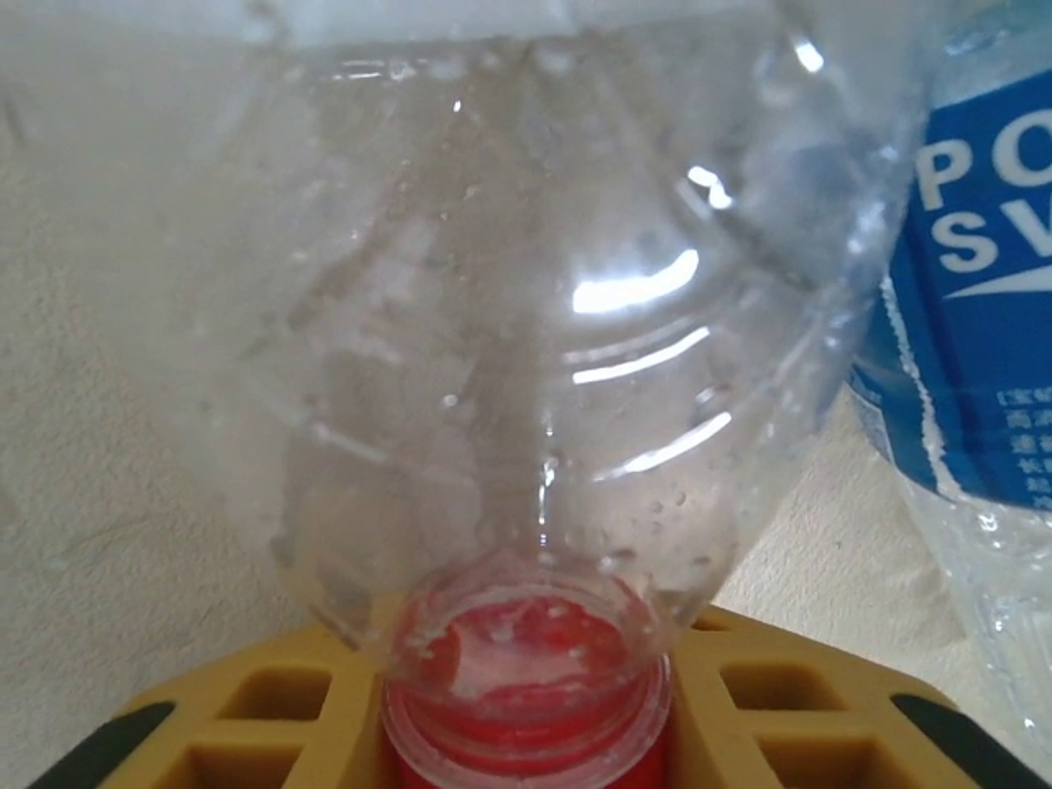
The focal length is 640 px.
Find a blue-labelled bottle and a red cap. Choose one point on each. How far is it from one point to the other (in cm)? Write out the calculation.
Blue-labelled bottle: at (970, 280), depth ≈ 5.9 cm
Red cap: at (526, 699), depth ≈ 6.3 cm
Offset in the image plane ≈ 5.8 cm
Depth offset = 6.3 − 5.9 = 0.4 cm
Distance = √(offset in the image plane² + depth offset²) = √(5.8² + 0.4²) = 5.8 cm
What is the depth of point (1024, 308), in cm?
5.7
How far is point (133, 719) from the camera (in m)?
0.062
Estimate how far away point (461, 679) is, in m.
0.064
